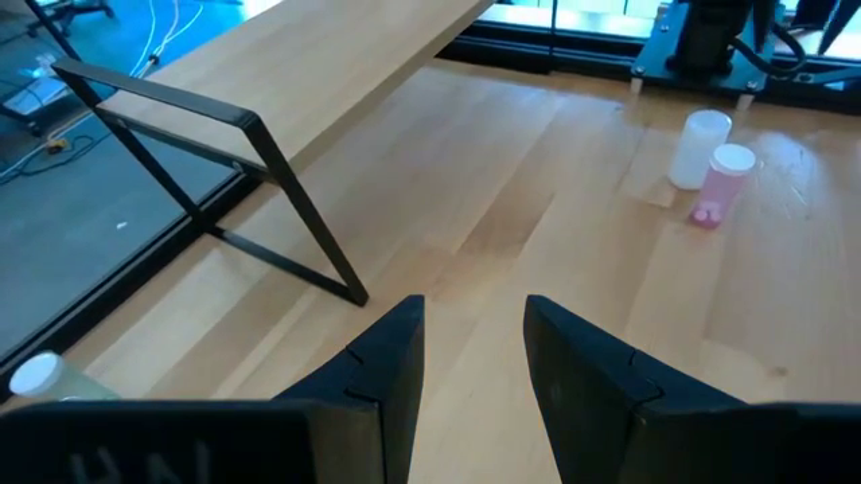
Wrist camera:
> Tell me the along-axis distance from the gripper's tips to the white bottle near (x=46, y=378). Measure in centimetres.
Roughly 12.6 centimetres.
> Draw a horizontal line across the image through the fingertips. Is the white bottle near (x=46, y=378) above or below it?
In the image, the white bottle near (x=46, y=378) is below the fingertips.
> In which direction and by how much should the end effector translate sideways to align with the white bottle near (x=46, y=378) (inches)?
9.9 inches to the left, approximately.
